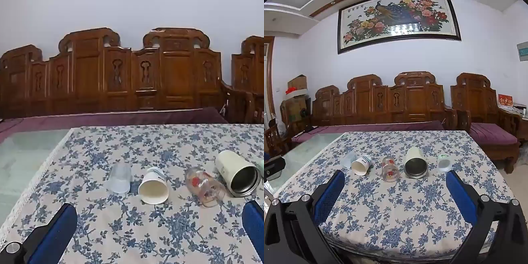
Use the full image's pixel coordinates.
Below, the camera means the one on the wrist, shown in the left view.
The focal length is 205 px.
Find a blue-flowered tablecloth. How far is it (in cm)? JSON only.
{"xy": [160, 239], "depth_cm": 38.0}
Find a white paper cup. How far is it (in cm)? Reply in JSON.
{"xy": [154, 189], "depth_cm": 46.5}
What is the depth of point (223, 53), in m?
1.50
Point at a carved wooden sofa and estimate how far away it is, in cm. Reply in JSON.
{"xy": [126, 79], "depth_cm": 149.4}
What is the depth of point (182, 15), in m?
1.37
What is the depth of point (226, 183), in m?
0.49
